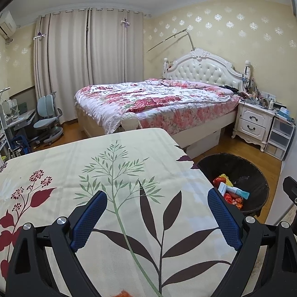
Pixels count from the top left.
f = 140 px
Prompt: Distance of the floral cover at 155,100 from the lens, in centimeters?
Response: roughly 92.4 cm

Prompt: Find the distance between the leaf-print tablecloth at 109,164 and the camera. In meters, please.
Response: roughly 0.351 m

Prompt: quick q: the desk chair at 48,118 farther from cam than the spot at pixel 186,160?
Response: yes

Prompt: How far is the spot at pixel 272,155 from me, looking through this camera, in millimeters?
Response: roughly 1347 mm

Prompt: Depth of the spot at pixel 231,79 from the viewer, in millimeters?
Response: roughly 1770 mm

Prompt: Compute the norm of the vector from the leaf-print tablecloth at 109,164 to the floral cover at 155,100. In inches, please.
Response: roughly 27.4 in

